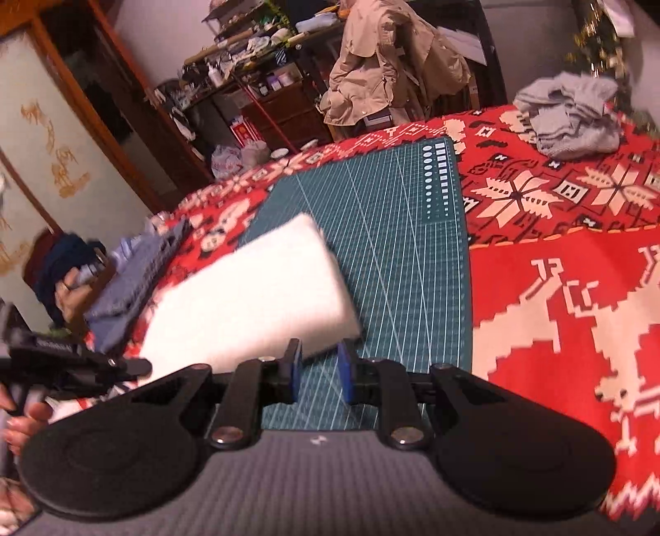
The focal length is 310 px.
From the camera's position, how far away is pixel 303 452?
53 millimetres

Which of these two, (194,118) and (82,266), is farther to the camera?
(194,118)

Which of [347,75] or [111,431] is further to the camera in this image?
[347,75]

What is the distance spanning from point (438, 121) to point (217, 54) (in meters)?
2.06

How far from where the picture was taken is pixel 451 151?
1.151ft

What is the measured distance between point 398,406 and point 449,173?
0.32 metres

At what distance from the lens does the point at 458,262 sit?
236 mm

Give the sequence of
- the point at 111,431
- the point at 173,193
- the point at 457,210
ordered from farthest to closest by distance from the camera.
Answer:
the point at 173,193 → the point at 457,210 → the point at 111,431

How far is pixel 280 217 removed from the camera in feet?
1.39

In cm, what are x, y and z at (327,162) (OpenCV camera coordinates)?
(1.1, -18.4, 49.1)

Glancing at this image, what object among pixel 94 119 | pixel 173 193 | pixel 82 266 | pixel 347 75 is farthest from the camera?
pixel 173 193

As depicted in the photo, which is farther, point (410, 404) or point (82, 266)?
point (82, 266)

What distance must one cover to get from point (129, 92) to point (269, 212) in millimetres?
2683

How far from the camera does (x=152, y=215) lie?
6.198ft

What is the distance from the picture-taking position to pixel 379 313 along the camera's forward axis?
0.24 m

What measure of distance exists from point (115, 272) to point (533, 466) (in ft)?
5.72

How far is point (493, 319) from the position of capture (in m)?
0.19

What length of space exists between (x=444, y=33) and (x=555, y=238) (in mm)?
1459

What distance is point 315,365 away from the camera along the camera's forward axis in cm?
23.3

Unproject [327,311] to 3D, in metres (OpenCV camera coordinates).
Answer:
(0.004, 0.027, 0.209)

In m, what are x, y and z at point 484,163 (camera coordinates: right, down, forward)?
(0.191, -0.127, 0.306)

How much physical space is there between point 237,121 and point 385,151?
203.5cm

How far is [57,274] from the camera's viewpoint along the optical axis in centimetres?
110.9
